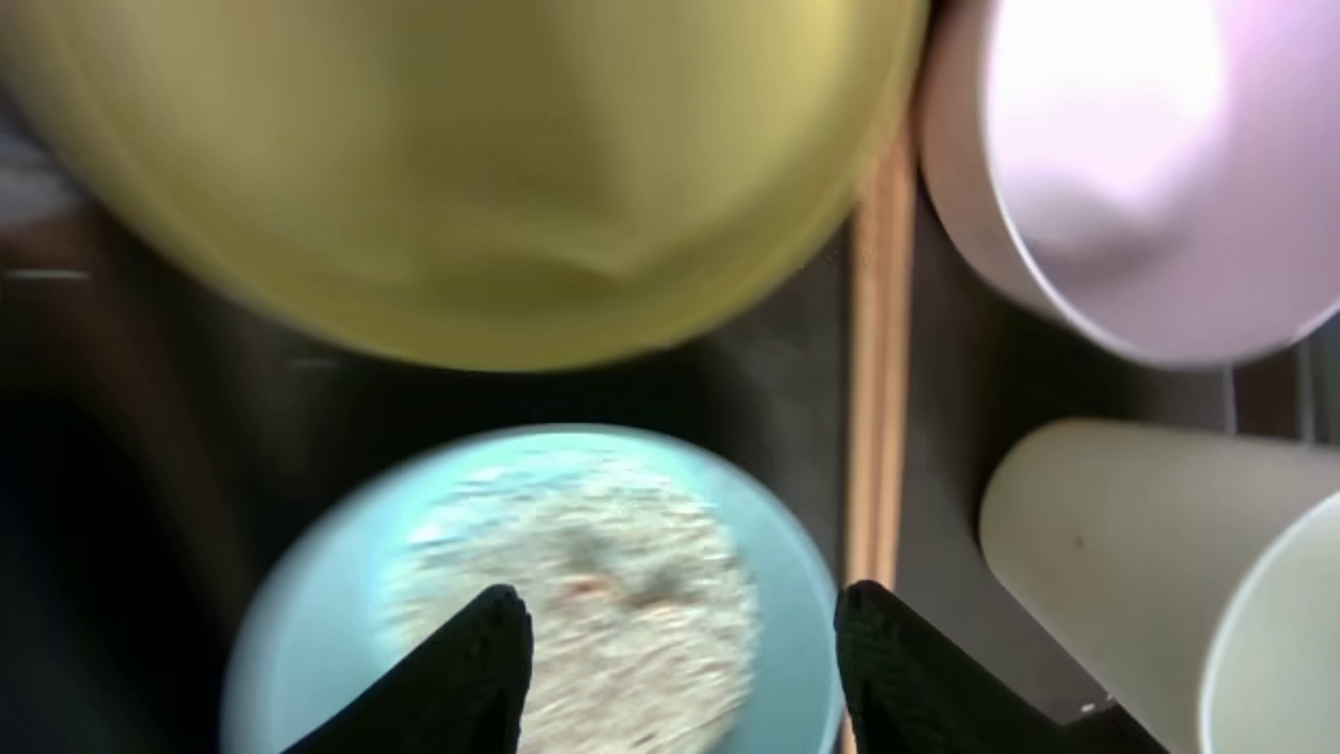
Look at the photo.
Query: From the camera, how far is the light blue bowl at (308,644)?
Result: about 6.2 inches
